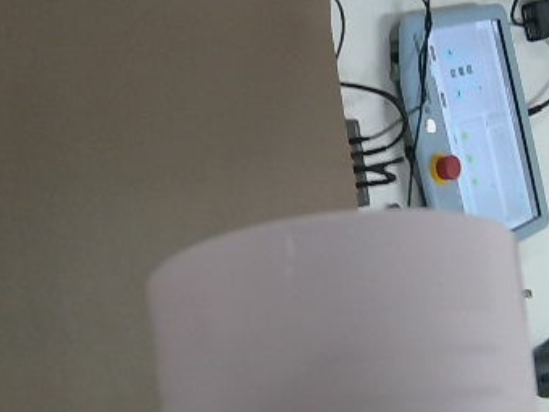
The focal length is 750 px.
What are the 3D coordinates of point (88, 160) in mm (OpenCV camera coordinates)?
(-117, -29, 475)

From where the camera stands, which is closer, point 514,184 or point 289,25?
point 289,25

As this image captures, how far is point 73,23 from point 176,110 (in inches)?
3.51

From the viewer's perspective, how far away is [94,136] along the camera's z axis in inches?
18.89

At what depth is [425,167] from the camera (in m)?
0.81

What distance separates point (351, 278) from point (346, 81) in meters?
0.68

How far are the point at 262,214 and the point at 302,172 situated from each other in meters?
0.05

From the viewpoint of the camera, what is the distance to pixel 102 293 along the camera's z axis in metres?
0.48

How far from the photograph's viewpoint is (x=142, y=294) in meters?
0.49

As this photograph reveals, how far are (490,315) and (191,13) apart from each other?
0.45 meters

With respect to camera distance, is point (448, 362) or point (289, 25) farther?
point (289, 25)

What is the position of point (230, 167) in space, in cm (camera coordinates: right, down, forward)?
(-3.2, -2.8, 54.7)

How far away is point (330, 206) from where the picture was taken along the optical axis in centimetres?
61.0

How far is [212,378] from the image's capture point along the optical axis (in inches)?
4.95

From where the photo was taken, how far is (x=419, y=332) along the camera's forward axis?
0.12m

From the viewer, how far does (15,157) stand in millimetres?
446

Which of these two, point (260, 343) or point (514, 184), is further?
point (514, 184)

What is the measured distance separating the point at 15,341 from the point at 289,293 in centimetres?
36.1

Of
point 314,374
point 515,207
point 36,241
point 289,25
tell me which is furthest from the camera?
point 515,207

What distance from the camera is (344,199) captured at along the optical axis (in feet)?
2.04

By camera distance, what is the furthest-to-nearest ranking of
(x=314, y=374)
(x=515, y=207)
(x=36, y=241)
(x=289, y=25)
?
(x=515, y=207), (x=289, y=25), (x=36, y=241), (x=314, y=374)

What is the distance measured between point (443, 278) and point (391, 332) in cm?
1.3

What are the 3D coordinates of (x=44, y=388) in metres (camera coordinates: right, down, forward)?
(-0.136, 0.108, 0.449)
